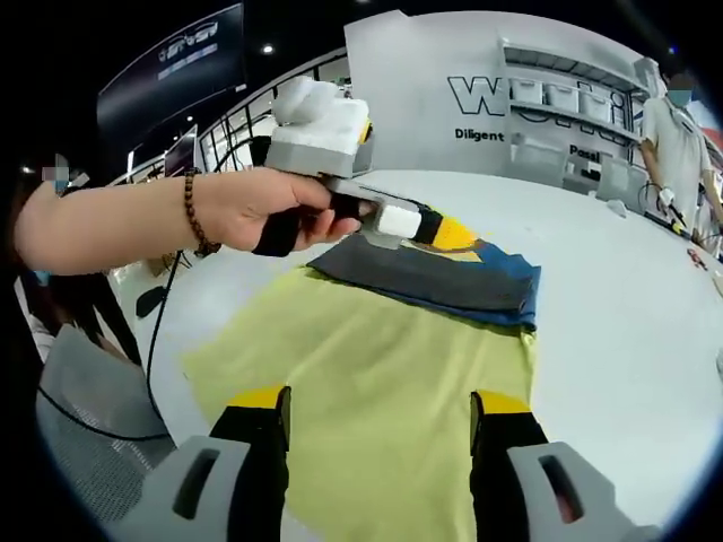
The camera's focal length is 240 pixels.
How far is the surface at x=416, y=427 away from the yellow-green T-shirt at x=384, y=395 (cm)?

They're about 4 cm apart.

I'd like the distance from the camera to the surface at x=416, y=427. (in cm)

Depth: 16 cm.

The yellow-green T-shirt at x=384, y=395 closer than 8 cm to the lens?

No.

